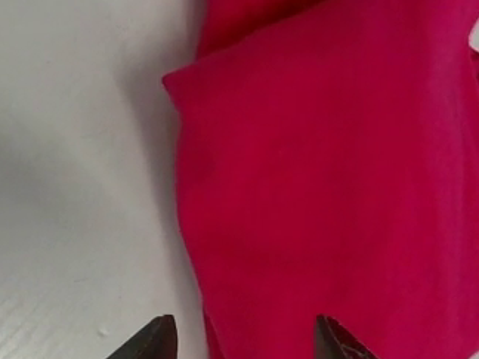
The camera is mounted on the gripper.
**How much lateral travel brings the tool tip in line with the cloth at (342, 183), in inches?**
right: 1.6

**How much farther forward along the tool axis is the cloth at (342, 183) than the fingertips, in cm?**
8.2

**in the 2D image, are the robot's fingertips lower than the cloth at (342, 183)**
yes

